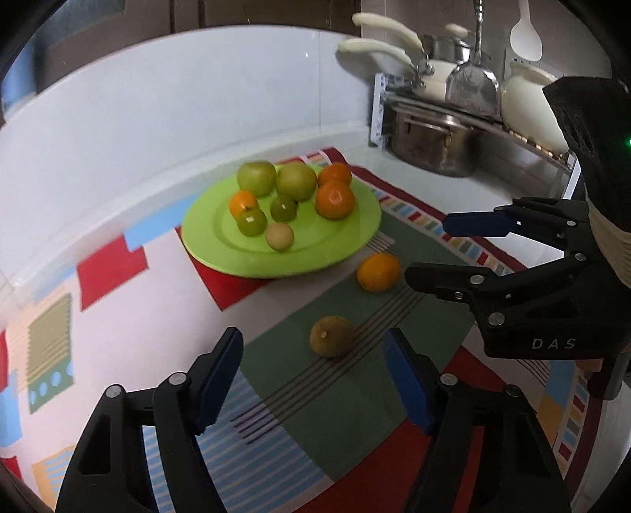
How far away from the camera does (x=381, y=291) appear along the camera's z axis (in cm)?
18.5

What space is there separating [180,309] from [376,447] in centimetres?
18.1

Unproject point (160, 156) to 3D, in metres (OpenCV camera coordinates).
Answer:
(-0.197, -0.144, 0.245)

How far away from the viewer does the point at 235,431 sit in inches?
4.67

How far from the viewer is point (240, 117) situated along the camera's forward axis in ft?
0.94

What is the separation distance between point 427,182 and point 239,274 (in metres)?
0.34

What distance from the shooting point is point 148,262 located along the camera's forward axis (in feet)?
0.73

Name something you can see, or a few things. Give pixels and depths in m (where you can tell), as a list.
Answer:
- green plate (327, 253): 0.208 m
- brownish-green fruit (331, 336): 0.144 m
- steel pot (430, 144): 0.348 m
- white kettle (529, 107)

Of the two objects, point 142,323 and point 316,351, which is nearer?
point 316,351

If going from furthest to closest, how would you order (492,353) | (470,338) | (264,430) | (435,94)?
(435,94) > (470,338) > (264,430) > (492,353)

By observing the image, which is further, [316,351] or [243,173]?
[243,173]

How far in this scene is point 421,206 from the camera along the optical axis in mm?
294

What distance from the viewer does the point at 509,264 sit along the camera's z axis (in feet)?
0.71

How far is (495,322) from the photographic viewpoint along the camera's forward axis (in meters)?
0.07

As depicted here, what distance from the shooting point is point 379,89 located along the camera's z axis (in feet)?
1.18

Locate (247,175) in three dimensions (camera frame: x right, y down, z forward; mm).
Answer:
(-78, -111, 268)

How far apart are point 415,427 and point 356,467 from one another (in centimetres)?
4.4

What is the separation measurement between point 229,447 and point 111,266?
24.2cm
